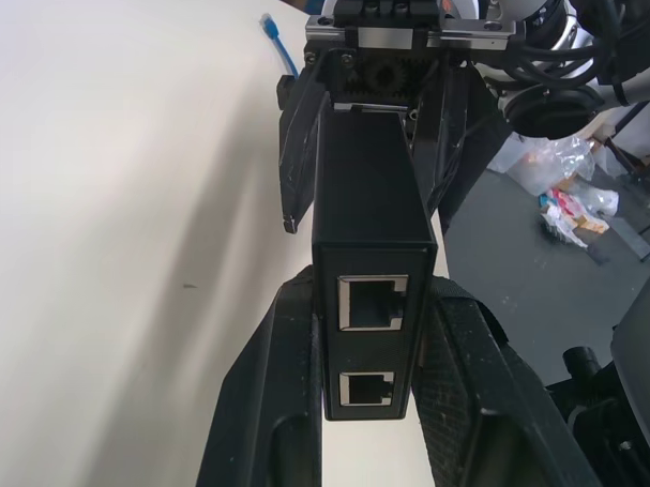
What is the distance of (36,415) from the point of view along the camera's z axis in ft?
0.491

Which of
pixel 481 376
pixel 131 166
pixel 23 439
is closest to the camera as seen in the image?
pixel 481 376

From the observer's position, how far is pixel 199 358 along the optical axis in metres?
0.191

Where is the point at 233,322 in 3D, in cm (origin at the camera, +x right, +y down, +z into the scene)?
(-4.6, 4.0, 21.2)

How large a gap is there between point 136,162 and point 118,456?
167 millimetres

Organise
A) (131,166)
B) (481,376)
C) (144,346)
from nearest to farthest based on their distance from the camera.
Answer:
(481,376) → (144,346) → (131,166)

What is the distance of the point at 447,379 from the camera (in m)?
0.068

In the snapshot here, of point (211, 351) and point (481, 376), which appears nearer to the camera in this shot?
point (481, 376)

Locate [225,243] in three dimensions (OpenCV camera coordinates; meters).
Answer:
(-0.057, 0.000, 0.242)

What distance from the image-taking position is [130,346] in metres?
0.181

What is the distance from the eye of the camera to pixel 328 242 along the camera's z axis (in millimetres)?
74

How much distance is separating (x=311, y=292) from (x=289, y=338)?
0.051 feet

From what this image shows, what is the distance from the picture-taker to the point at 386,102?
6.54 inches

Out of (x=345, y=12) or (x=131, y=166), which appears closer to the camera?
(x=345, y=12)

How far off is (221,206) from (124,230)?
60 mm

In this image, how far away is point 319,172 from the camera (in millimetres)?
93

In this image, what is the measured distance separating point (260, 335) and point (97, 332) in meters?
0.138

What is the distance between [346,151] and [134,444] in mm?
138

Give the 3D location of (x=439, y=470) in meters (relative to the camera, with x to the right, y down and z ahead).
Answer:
(0.020, 0.041, 0.074)

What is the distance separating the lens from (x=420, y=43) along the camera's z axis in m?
0.153

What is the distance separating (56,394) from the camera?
6.17 inches

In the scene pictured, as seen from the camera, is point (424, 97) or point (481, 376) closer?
point (481, 376)

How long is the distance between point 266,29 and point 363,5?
1.180ft
